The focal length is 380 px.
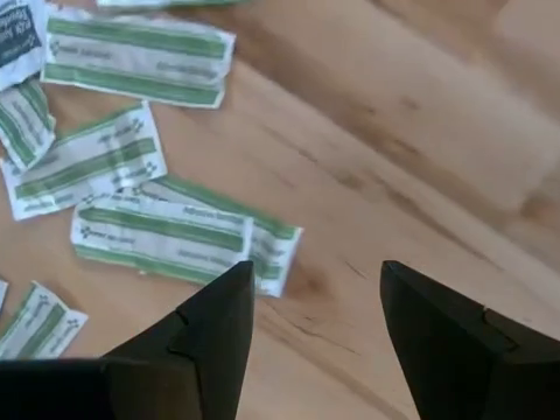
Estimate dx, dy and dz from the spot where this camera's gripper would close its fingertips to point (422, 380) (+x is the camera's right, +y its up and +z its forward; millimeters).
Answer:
(18, -18, -29)

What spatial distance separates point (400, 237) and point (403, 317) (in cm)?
6.9

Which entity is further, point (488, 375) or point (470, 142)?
point (470, 142)

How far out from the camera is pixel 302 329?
17.0cm

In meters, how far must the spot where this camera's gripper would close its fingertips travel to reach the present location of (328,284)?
0.057

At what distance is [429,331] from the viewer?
76mm

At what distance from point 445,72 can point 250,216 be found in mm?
95

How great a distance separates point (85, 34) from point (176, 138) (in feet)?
0.202

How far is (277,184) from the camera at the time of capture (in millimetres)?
161

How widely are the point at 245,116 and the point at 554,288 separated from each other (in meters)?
0.140

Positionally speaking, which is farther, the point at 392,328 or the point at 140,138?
the point at 140,138

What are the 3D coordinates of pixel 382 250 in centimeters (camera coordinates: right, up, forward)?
(4.2, -1.7, 15.6)

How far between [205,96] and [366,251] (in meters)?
0.094

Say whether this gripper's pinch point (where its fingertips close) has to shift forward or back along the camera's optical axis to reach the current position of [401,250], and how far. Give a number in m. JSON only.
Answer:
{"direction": "forward", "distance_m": 0.045}

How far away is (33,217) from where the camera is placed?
0.193 metres

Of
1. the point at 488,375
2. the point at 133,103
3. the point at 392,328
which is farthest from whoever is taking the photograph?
the point at 133,103

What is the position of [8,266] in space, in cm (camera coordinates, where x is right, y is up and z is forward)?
(-14.5, -3.0, 20.3)

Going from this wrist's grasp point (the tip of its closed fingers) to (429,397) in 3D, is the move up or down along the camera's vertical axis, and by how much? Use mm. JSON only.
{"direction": "down", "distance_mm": 21}

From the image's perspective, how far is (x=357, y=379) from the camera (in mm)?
168

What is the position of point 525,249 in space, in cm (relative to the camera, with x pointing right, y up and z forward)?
(9.4, -1.5, 14.3)

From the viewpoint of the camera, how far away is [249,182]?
0.537ft

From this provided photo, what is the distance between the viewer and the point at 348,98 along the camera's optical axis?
14.8 cm

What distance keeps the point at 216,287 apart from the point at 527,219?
0.122 meters

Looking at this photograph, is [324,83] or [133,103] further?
[133,103]

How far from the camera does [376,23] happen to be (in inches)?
5.54

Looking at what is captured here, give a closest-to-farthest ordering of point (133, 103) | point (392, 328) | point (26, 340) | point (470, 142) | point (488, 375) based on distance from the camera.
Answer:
point (488, 375), point (392, 328), point (470, 142), point (133, 103), point (26, 340)

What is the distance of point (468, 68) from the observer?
13.6 centimetres
